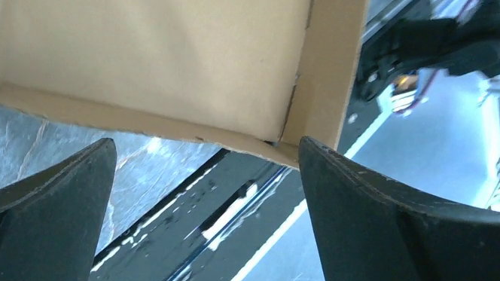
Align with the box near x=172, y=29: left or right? Left
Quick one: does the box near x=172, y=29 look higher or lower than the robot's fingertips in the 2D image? Higher
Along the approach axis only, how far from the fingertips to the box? 12.5 cm
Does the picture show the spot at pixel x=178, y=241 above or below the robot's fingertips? Below
